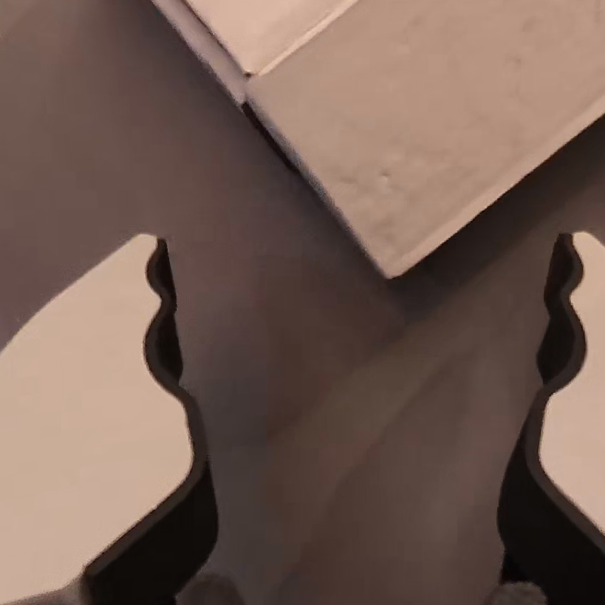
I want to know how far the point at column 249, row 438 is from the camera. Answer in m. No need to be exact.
0.17

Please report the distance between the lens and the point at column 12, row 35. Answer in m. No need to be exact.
0.20

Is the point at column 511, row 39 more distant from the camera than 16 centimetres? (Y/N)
N

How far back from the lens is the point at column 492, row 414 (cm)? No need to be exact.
16

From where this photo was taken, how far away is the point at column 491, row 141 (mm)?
121

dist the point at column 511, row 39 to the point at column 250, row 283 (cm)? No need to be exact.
9

